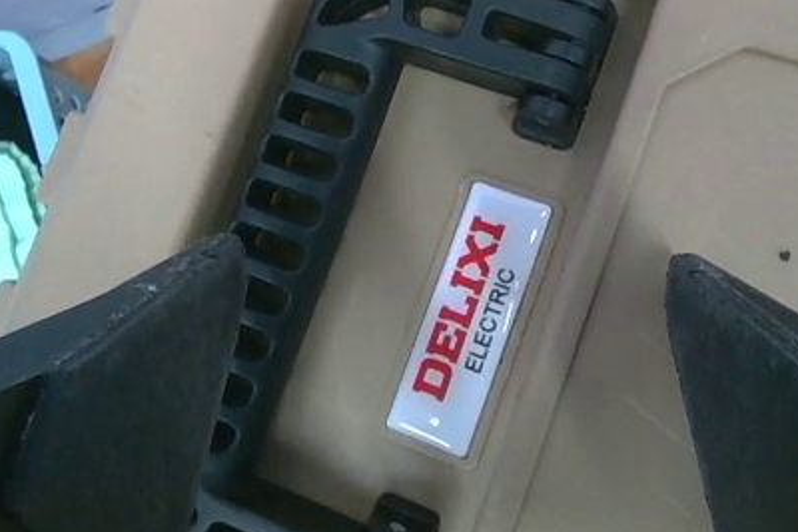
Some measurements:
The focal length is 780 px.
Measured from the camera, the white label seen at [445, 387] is 17.2 centimeters away.
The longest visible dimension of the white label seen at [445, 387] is 5.8 centimeters.
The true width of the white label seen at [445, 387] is 1.9 centimeters.
